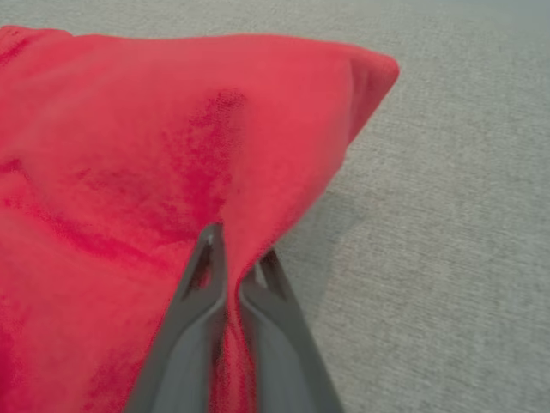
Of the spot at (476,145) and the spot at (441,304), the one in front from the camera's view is the spot at (441,304).
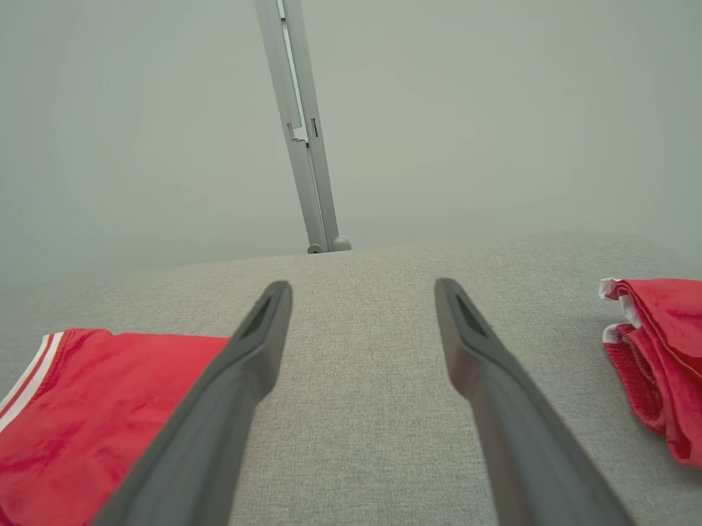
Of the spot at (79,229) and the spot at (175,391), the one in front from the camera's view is the spot at (175,391).
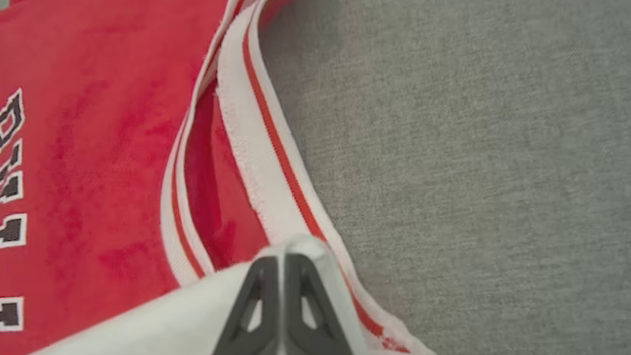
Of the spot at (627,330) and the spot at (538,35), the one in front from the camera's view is the spot at (627,330).
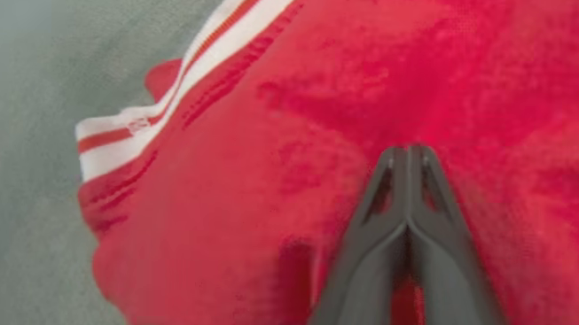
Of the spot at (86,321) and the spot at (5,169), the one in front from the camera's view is the spot at (86,321).
